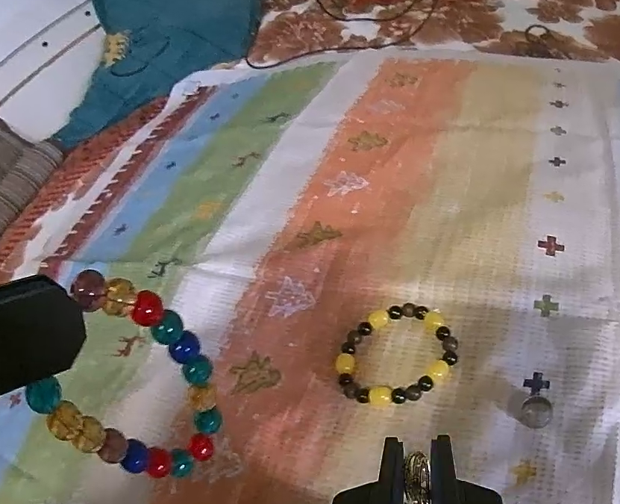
### what depth is pixel 273,422 at
(Unit: inches)
The depth is 11.2 inches.

### Determine the distance from pixel 369,291 to pixel 90,374. (Unit: inches)
About 10.3 inches.

### Pixel 242,333 or pixel 247,496: which one is nearer the camera?
Pixel 247,496, I think.

### How far off is pixel 537,464 from whoever took this picture, in inches?
Approximately 8.2 inches.

### Let me know the depth of pixel 369,291. (Unit: inches)
Somewhere near 13.2 inches.

